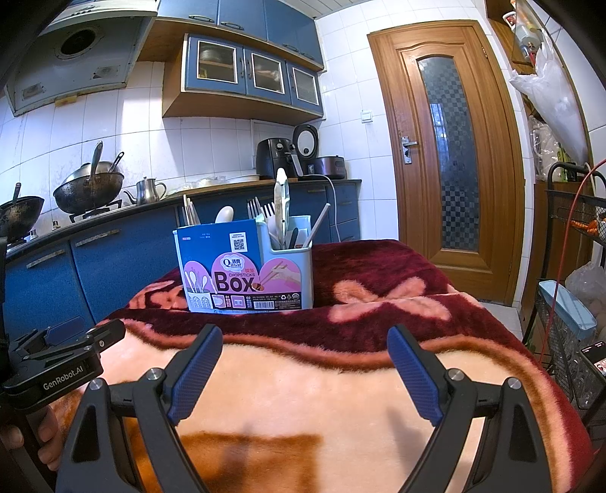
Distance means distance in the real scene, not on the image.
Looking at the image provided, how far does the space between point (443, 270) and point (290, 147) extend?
1.228 m

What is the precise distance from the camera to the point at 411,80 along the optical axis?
101.2 cm

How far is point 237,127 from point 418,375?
162.1 centimetres

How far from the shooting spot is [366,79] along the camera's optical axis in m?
1.203

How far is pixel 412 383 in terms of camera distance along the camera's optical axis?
3.08 inches

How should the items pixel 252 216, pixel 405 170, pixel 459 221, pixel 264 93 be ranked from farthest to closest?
1. pixel 405 170
2. pixel 459 221
3. pixel 264 93
4. pixel 252 216

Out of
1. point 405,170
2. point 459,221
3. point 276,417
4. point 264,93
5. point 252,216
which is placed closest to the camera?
point 276,417

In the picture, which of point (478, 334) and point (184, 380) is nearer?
point (184, 380)

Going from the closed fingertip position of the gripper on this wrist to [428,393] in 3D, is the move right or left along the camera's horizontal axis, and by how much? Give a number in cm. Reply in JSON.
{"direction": "right", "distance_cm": 4.3}

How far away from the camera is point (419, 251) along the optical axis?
1.389m

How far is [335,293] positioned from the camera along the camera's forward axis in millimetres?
340

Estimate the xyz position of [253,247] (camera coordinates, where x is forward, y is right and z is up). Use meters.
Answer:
(0.272, -0.060, 0.019)

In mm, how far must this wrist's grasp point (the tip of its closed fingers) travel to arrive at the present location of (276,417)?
72

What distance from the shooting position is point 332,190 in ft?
4.312

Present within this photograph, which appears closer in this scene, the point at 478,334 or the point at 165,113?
the point at 478,334

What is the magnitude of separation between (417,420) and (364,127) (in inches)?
65.53

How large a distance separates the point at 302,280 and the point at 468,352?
20.5 cm

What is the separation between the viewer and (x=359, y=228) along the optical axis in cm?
163.3

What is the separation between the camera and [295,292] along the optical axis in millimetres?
289

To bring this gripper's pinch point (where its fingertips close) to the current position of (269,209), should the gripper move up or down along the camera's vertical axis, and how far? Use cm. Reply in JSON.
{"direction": "up", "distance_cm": 11.4}

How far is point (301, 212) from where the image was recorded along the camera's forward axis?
1.132 m

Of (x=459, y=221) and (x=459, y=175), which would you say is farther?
(x=459, y=221)

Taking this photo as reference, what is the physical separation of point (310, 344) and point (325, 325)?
0.117 ft

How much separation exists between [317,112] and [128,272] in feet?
5.127

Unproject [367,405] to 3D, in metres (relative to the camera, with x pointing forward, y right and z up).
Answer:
(0.134, 0.044, -0.098)

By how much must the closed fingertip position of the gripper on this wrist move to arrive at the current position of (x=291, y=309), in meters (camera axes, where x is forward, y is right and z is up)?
(0.165, -0.016, -0.023)

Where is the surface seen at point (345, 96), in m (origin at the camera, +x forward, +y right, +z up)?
(1.355, 0.302, 1.206)
